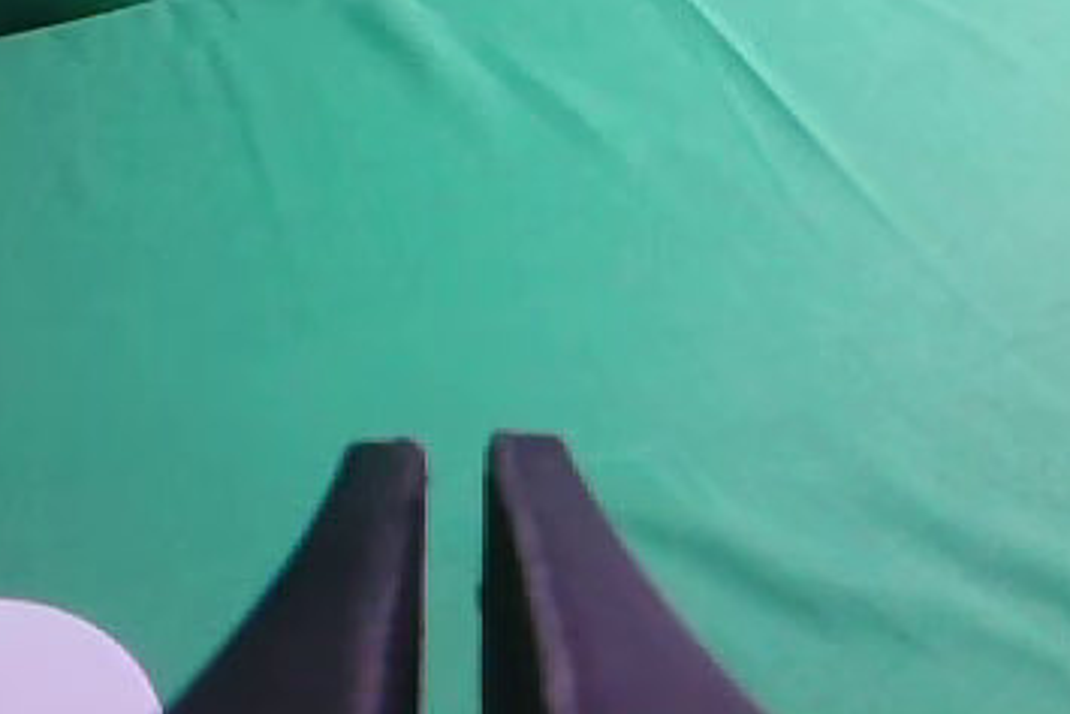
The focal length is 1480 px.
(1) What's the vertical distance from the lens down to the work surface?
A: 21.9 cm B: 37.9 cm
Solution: B
